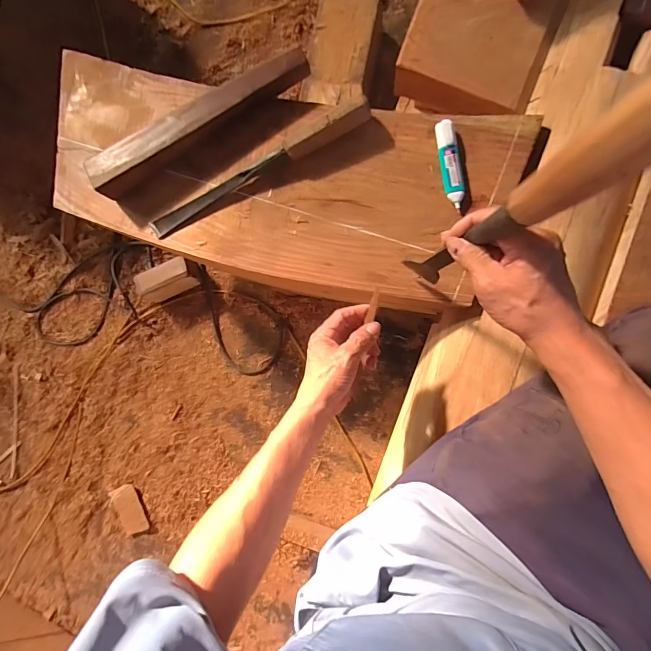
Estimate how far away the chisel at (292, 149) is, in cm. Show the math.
Edge pixels: (154, 233), (368, 103)
Actual size parallel to the image plane ≈ 34.6 cm
Size in pixels = √((368 − 154)² + (233 − 103)²) = 250 px
Focal length ≈ 380 px
Distance from the camera = focal length × actual size / size in pixels = 380 × 34.6 / 250 = 52.6 cm
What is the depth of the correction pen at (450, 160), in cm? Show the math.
Edge pixels: (442, 119), (459, 213)
Actual size parallel to the image plane ≈ 12.5 cm
Size in pixels = √((459 − 442)² + (213 − 119)²) = 96 px
Distance from the camera = focal length × actual size / size in pixels = 380 × 12.5 / 96 = 49.5 cm
